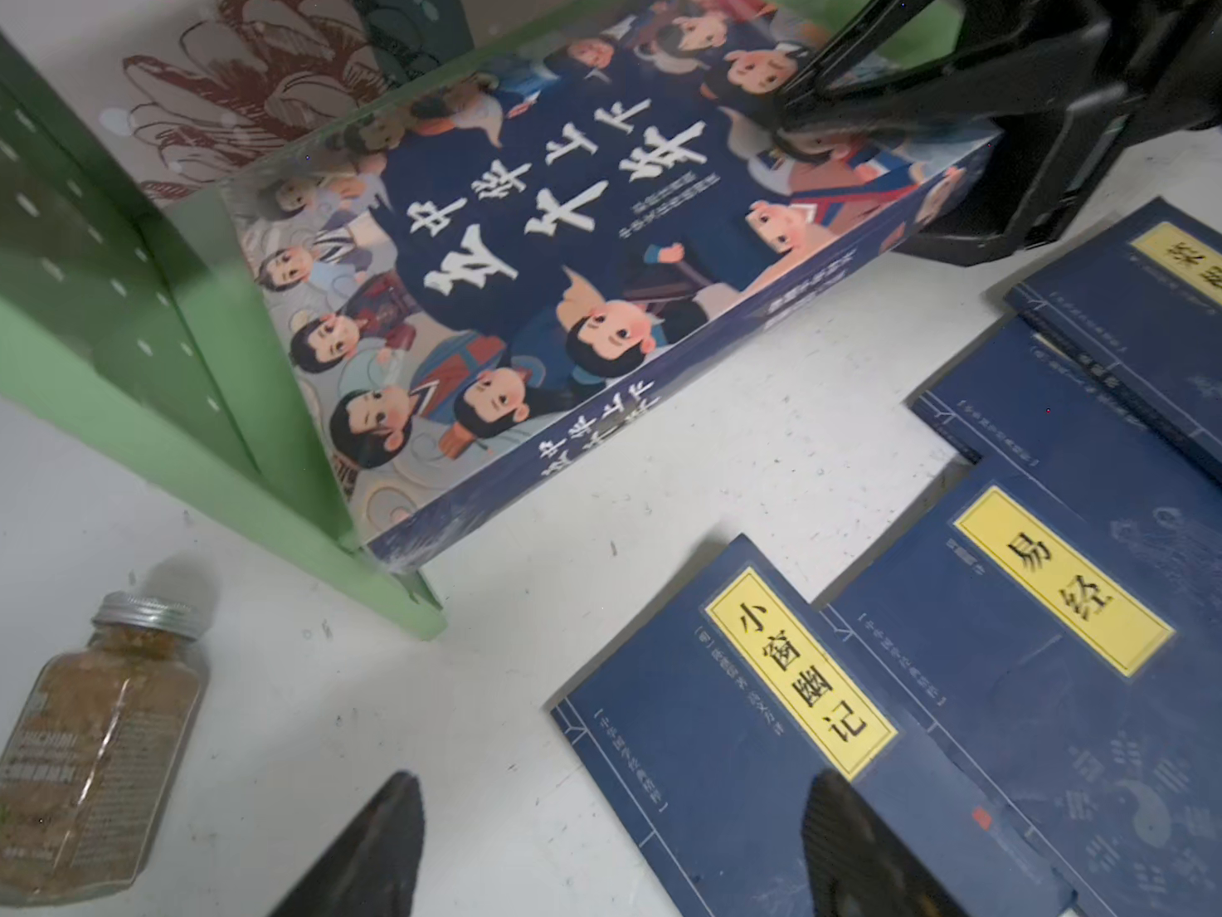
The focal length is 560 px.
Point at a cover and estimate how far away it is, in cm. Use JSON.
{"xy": [1179, 777], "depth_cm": 23.6}
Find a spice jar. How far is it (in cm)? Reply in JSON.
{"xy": [61, 826], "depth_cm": 22.4}
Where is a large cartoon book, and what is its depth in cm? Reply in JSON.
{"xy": [515, 248], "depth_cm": 19.7}
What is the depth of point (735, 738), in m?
0.26
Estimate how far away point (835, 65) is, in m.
0.18
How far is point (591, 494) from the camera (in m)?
0.33
